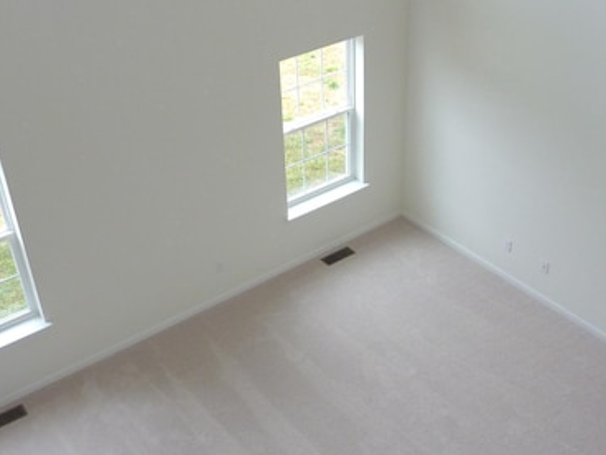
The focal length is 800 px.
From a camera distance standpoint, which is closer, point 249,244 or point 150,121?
point 150,121

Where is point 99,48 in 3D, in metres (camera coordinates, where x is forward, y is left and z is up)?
(5.13, 1.27, 1.12)

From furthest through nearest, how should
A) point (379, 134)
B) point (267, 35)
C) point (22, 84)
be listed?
1. point (379, 134)
2. point (267, 35)
3. point (22, 84)

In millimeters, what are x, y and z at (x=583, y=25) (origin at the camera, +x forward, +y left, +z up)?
(5281, -1888, 1358)

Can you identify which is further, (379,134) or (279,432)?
(379,134)

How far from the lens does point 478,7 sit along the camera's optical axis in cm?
598

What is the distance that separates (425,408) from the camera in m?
5.56

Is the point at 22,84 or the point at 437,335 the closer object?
the point at 22,84

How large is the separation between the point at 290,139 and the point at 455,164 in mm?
1423

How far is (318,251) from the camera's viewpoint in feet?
23.5

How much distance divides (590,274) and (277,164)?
8.43 feet

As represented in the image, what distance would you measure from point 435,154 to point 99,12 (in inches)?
124

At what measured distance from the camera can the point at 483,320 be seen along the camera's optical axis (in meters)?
6.31

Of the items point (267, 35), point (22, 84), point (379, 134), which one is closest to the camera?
point (22, 84)

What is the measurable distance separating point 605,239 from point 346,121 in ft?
7.78

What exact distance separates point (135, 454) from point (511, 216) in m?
3.37

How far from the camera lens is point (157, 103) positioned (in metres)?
5.54

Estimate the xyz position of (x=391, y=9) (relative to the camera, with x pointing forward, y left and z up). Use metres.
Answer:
(6.49, -0.72, 1.77)

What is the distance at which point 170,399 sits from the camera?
227 inches

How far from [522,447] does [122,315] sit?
305 cm

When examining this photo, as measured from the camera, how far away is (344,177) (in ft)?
23.5

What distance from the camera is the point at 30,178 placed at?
205 inches

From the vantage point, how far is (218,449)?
5.35 metres
